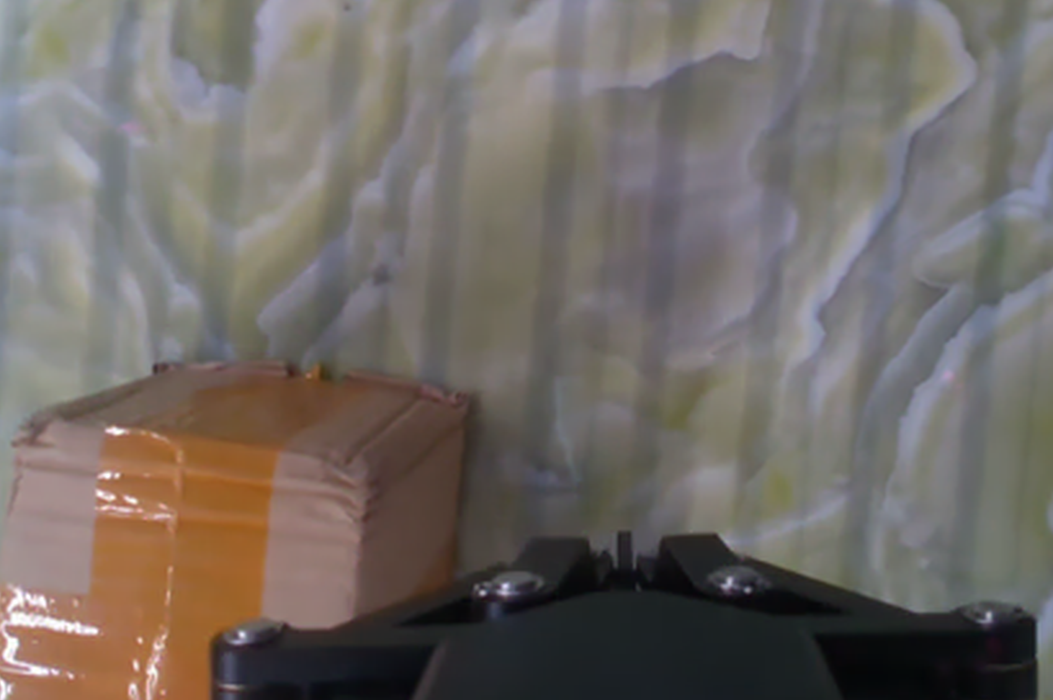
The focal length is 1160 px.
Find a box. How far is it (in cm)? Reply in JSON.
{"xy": [204, 526], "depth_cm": 30.2}
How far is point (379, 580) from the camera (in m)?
0.33
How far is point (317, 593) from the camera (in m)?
0.30
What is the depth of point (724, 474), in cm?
41.8
